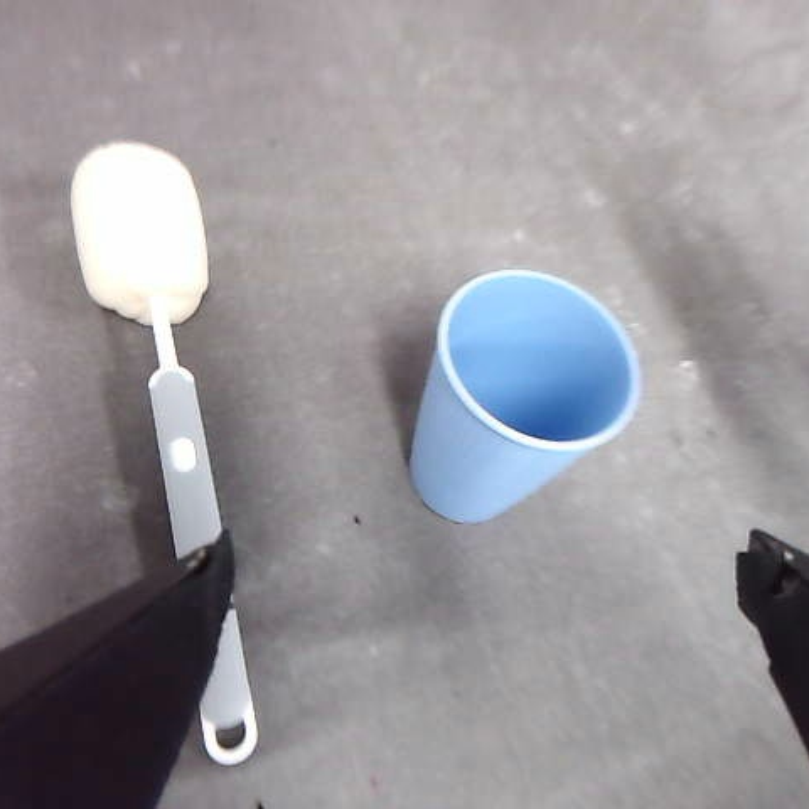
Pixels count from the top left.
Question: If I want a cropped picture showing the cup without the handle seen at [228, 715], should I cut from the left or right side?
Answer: Left

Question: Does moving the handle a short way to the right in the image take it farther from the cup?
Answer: No

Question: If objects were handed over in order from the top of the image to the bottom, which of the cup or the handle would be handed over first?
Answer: The cup

